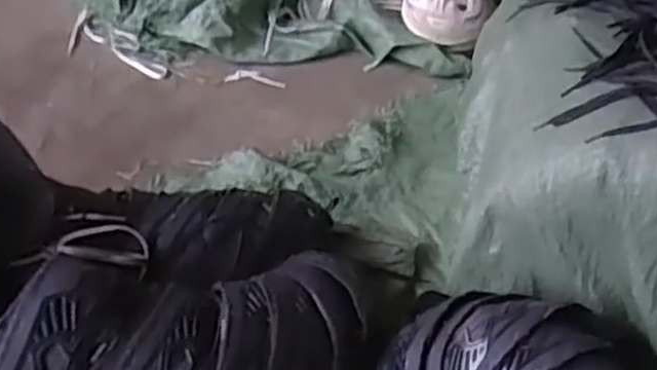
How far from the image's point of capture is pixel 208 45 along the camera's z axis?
4.434 feet

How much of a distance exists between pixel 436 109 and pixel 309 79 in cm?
22.7

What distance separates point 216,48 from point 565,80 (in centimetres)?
67.6

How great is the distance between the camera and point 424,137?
1.194 meters

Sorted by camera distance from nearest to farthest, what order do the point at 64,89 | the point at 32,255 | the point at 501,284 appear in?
1. the point at 32,255
2. the point at 501,284
3. the point at 64,89

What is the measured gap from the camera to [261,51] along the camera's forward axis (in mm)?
1366

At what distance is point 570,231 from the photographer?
2.753ft

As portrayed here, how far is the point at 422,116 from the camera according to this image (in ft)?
4.042

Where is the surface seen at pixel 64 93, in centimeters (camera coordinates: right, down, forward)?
(-40.3, -14.1, 132.0)

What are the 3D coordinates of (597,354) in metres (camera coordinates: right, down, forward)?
(0.273, 0.172, 0.746)

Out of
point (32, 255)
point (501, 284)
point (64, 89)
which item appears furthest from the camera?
point (64, 89)

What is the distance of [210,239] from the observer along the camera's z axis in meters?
0.886

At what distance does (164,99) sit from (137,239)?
45.1 centimetres

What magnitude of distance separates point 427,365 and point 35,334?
14.40 inches

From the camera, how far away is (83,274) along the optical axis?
750mm

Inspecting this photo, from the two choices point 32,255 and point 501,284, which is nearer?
point 32,255

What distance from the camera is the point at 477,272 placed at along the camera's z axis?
3.016 ft

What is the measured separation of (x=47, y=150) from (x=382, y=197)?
1.593 feet

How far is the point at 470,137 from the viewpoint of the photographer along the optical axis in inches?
37.17

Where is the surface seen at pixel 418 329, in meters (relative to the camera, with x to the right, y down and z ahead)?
(0.098, 0.155, 0.822)

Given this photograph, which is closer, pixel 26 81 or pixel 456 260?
pixel 456 260

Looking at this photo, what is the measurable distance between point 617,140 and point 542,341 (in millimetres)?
226
